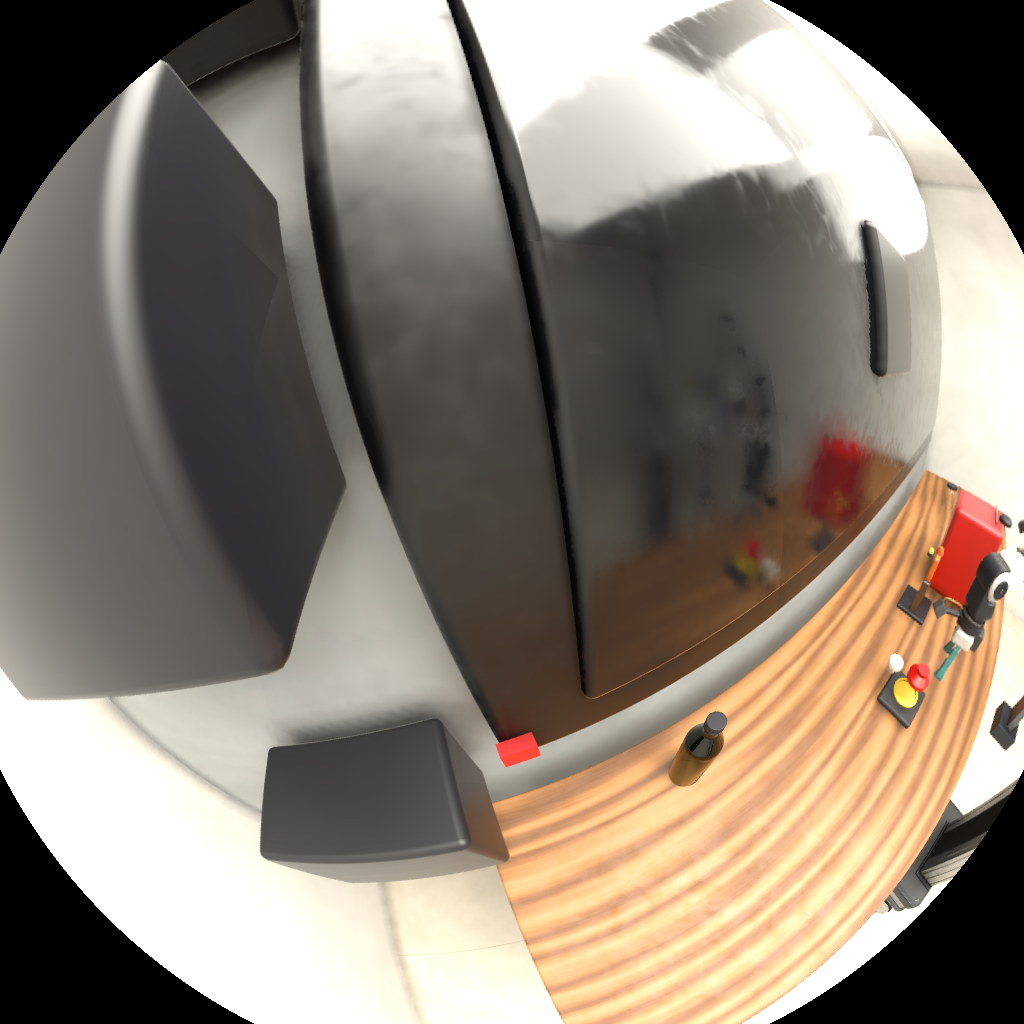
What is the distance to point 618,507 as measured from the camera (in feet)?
0.669

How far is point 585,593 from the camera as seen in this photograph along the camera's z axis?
0.227 metres

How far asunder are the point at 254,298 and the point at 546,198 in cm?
14.8

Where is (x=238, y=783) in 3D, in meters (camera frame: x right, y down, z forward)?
(-0.580, 0.576, 0.401)

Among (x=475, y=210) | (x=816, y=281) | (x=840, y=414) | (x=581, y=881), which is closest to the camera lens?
(x=475, y=210)

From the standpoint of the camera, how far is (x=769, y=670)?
546 mm

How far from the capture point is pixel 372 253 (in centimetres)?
12.2

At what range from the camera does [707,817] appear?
343 millimetres

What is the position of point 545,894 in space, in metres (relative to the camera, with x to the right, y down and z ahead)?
(0.052, 0.589, 0.293)

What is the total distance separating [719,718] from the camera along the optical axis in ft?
1.093

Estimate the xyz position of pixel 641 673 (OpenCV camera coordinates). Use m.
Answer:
(0.128, 0.160, 0.301)

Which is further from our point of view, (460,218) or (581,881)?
(581,881)

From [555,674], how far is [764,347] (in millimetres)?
319

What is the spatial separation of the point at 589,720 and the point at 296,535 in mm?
365

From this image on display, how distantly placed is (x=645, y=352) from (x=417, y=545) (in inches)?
6.66

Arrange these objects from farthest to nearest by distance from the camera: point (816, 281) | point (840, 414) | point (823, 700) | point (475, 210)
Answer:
point (823, 700) > point (840, 414) > point (816, 281) > point (475, 210)

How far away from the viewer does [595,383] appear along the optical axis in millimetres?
167

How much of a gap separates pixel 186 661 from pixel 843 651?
1.014 meters

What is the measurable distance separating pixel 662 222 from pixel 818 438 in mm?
277

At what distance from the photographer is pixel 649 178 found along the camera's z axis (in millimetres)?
121

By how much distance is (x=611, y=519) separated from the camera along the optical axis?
0.206m

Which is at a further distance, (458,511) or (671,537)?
(671,537)

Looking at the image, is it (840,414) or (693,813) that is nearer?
(840,414)
